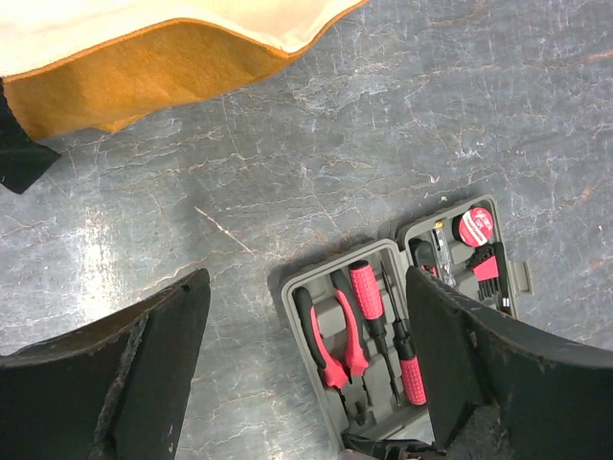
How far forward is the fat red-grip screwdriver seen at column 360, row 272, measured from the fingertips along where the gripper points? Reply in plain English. 12cm in the pointing direction.
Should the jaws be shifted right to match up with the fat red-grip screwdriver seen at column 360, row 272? Yes
